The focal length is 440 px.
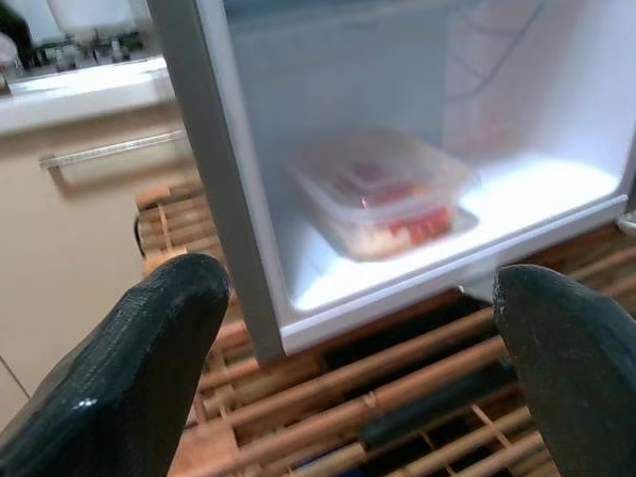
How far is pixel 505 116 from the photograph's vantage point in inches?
20.59

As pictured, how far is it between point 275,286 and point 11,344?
639 millimetres

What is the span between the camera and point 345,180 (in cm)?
41.3

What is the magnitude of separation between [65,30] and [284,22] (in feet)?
2.207

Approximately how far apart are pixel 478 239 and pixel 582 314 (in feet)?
1.025

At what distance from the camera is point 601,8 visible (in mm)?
384

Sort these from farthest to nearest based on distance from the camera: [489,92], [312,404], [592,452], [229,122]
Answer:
[489,92] → [312,404] → [229,122] → [592,452]

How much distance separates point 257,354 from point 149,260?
0.219 metres

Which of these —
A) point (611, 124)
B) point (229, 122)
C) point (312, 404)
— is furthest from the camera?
point (611, 124)

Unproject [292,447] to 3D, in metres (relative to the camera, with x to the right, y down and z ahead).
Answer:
(-0.016, 0.135, 0.279)

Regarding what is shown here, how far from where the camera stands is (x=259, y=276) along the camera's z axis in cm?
28.9

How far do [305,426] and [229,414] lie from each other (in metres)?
0.053

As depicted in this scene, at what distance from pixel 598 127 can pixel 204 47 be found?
1.301 ft

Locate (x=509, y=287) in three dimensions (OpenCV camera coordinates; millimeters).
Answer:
(42, 11, 94)

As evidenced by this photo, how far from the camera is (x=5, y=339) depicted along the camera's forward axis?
70.1 cm

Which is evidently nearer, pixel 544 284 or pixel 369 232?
pixel 544 284

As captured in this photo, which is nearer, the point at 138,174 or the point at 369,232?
the point at 369,232

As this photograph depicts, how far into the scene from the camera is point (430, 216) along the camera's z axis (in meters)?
0.375

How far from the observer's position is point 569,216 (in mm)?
398

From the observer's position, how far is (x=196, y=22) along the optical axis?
0.679 ft

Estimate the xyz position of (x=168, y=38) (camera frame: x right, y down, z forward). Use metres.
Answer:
(-0.072, -0.096, 0.208)

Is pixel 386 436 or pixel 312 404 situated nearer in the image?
pixel 312 404

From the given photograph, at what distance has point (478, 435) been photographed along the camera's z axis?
442mm
